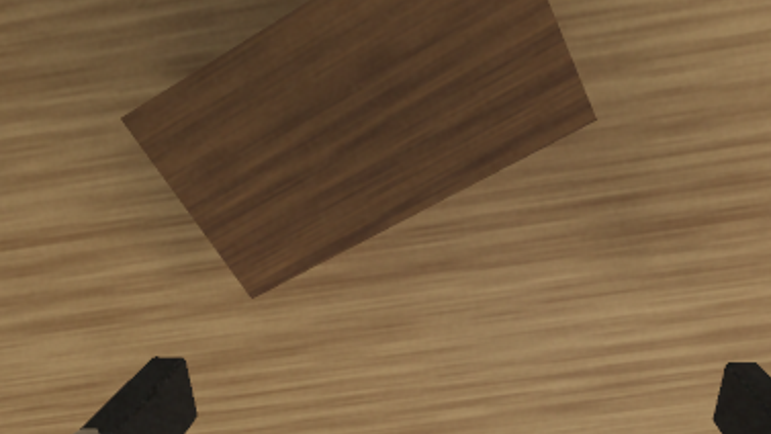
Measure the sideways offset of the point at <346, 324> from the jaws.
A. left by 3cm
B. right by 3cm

A

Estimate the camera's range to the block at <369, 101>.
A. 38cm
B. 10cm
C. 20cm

B

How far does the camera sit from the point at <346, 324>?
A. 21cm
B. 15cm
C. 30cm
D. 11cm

B

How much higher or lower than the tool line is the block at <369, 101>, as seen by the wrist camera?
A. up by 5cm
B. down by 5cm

A

